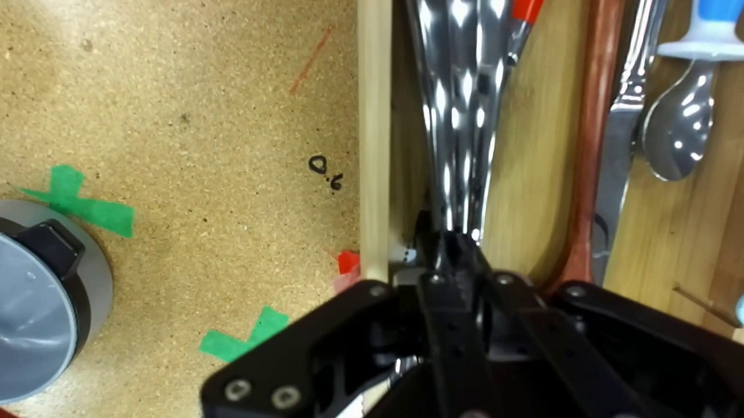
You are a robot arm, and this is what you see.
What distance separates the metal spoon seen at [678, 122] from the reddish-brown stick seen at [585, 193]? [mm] 40 millimetres
